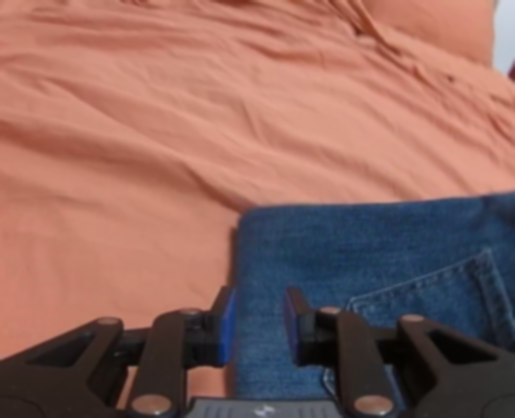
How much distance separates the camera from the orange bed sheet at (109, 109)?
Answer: It's 36.2 cm away.
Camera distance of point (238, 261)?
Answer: The depth is 26.7 cm.
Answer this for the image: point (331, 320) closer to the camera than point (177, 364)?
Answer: no
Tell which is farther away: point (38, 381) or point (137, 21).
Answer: Point (137, 21) is deeper.
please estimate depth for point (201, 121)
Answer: Estimated at 39.7 cm.
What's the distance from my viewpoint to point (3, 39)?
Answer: Around 40.2 cm.
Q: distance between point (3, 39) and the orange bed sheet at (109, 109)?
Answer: roughly 25.0 cm
